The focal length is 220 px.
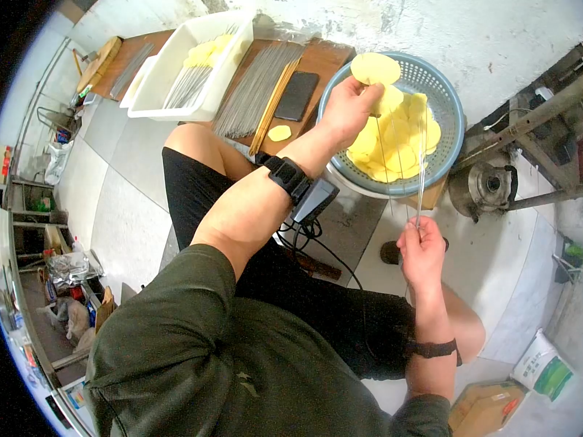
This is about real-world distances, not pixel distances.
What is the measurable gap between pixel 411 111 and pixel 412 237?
0.338 meters

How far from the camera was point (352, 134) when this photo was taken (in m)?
0.290

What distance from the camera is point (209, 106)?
0.512 m

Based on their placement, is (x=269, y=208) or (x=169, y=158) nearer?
(x=269, y=208)

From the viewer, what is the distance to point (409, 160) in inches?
18.63

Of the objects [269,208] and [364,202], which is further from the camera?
[364,202]

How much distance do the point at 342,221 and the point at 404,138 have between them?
39.1 cm

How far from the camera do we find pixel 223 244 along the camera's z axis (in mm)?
271

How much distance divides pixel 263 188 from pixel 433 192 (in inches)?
19.42

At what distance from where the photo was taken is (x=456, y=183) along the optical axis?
0.619 meters

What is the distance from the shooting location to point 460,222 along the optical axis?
0.687 m

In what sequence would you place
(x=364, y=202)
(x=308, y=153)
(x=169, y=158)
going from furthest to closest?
1. (x=364, y=202)
2. (x=169, y=158)
3. (x=308, y=153)

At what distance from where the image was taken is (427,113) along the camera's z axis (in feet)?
1.416

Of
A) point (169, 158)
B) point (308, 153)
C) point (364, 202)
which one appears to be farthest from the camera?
point (364, 202)

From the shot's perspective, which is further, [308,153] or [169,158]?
[169,158]

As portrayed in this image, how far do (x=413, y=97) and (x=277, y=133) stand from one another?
35.5cm

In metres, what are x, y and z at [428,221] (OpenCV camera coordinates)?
(0.218, 0.005, 0.309)

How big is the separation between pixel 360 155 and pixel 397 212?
0.325 m

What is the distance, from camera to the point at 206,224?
27.7cm

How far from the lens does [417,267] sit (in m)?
0.292

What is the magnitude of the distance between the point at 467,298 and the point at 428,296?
67.9 cm

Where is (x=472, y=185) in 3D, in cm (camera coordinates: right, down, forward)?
(59.6, -11.4, 56.2)

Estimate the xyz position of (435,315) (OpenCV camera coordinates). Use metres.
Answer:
(0.222, 0.156, 0.274)
